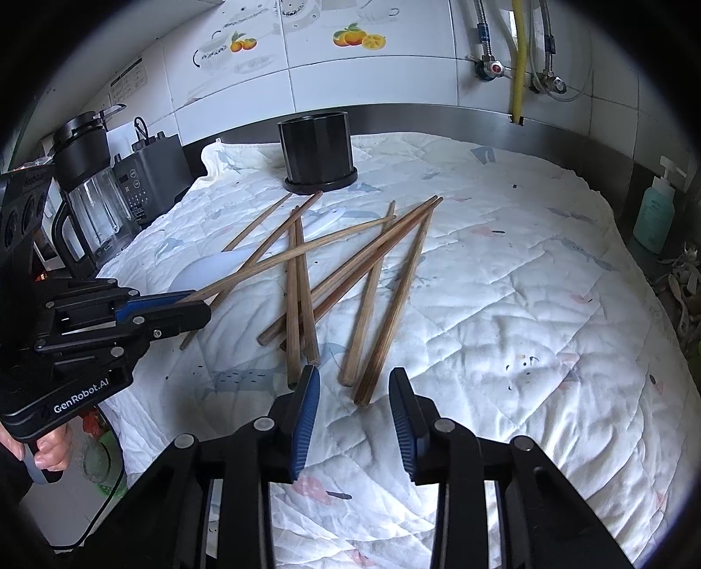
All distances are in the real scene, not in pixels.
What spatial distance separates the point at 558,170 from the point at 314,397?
0.57m

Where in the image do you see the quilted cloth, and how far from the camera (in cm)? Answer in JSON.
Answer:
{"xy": [525, 306], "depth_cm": 16.1}

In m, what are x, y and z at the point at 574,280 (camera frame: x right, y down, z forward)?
(0.193, -0.019, 0.175)

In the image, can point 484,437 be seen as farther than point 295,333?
No

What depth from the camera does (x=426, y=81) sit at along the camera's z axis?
365 mm

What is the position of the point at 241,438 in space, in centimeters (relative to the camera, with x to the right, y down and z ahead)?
(-3.2, 3.9, 6.6)

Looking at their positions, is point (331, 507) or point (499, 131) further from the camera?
point (499, 131)

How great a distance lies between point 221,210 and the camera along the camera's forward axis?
0.36 m

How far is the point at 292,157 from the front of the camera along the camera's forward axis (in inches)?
12.96

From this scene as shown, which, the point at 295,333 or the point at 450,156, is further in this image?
the point at 450,156

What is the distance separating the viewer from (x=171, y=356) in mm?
165

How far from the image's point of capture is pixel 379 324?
168 mm

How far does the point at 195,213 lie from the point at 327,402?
0.40m

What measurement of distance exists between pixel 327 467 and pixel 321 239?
0.19 metres

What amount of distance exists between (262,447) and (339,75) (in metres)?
0.57

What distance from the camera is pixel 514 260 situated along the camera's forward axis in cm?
20.0

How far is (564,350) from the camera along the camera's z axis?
131mm

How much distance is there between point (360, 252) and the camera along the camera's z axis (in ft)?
0.71
